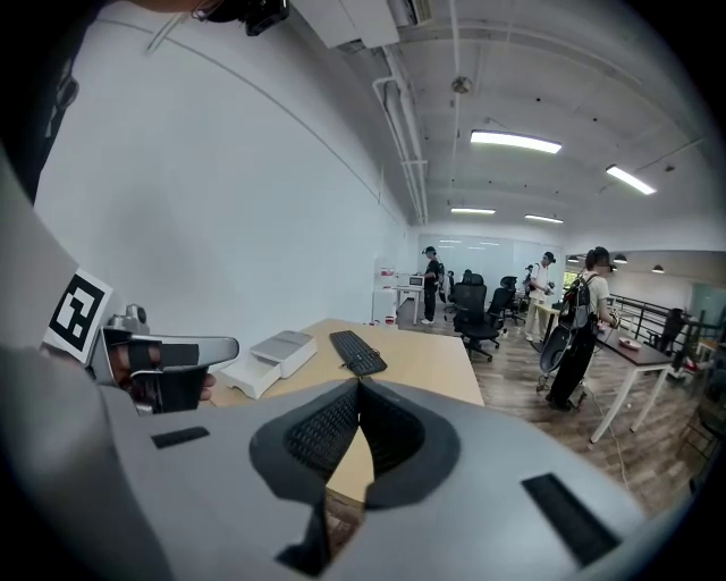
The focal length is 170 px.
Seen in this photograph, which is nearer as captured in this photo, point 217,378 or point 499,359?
point 217,378

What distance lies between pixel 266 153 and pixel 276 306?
0.802m

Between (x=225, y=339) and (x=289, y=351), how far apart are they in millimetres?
549

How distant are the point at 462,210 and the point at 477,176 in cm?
96.0

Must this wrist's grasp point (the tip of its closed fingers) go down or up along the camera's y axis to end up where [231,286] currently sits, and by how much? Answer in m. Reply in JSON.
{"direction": "up", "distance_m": 0.088}

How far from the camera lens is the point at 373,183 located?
6.560 feet

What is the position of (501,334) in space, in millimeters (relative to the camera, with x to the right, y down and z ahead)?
(2665, 751, 2691)

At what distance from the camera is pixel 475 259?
428.8 cm

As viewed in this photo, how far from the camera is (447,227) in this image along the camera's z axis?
445.2 centimetres

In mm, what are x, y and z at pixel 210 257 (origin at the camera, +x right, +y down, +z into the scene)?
(-582, -145, 525)

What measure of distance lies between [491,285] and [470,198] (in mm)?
2539

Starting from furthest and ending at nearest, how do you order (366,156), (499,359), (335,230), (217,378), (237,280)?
(499,359), (366,156), (335,230), (237,280), (217,378)

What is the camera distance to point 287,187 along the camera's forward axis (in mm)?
826

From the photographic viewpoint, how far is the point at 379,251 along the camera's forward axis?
2.431 meters

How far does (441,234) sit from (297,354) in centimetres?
505.4

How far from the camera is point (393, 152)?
245.9 cm

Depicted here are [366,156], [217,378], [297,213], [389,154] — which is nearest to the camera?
[217,378]

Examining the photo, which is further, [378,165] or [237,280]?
[378,165]

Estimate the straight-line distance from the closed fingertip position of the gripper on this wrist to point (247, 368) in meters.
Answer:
0.690

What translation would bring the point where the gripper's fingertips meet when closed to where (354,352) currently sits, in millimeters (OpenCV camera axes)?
(-28, 217, 674)

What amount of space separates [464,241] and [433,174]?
2008 mm

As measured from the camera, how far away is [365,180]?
1.773 m

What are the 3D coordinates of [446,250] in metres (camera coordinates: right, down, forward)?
(2.415, -1.275, 4.532)

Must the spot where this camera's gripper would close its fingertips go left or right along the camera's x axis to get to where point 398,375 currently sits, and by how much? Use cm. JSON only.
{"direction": "right", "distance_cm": 15.5}

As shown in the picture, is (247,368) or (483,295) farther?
(483,295)

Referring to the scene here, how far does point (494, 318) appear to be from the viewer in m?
2.049

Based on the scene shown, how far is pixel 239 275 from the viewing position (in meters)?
0.659
